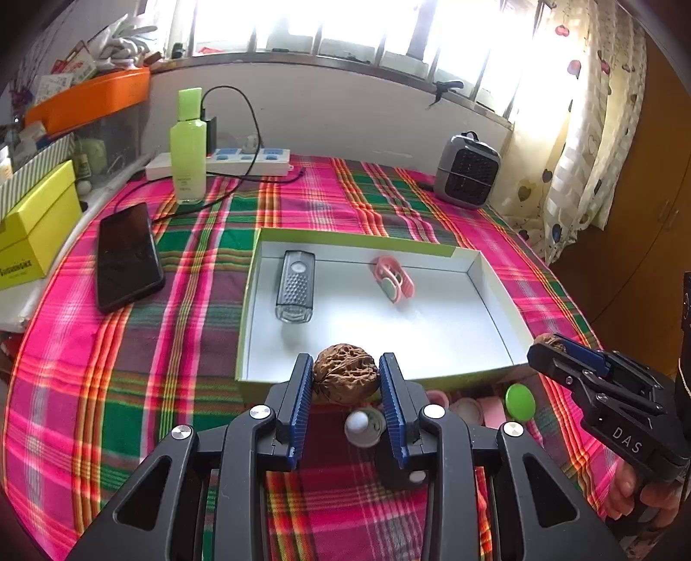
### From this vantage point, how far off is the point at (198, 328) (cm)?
18.0

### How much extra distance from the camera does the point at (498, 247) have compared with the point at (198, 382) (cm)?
22.8

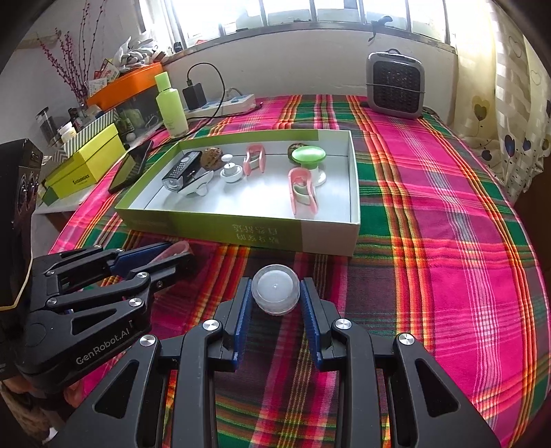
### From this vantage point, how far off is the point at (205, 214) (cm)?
15.0

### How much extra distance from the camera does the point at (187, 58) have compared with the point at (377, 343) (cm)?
40.8

